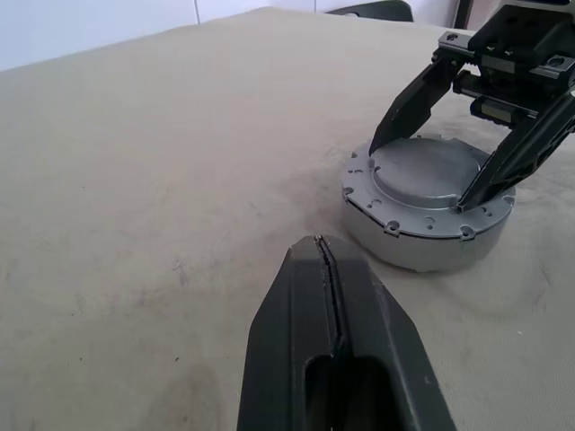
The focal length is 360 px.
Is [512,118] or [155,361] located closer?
[155,361]

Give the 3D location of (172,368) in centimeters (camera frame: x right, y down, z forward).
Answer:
(-4.7, 6.3, 14.2)

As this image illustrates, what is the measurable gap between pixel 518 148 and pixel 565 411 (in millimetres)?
107

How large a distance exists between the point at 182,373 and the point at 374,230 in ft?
0.366

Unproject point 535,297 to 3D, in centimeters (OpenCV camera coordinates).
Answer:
(11.7, 3.8, 16.2)

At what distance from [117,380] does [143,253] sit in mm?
73

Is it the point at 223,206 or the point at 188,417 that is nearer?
the point at 188,417

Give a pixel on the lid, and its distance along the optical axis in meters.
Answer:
(421, 176), 0.186 meters

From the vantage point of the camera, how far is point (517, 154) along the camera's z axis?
15.6 centimetres

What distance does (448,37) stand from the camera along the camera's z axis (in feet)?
0.652

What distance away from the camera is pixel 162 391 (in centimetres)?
13.5

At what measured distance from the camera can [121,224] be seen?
21.5cm

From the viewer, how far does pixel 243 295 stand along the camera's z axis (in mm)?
170

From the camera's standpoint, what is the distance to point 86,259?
19.3 cm

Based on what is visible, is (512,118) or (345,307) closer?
(345,307)

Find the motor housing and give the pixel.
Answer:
(408, 247)

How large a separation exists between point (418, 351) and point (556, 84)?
0.165 metres

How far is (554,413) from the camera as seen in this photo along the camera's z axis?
12.3 centimetres

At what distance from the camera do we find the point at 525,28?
0.545 feet
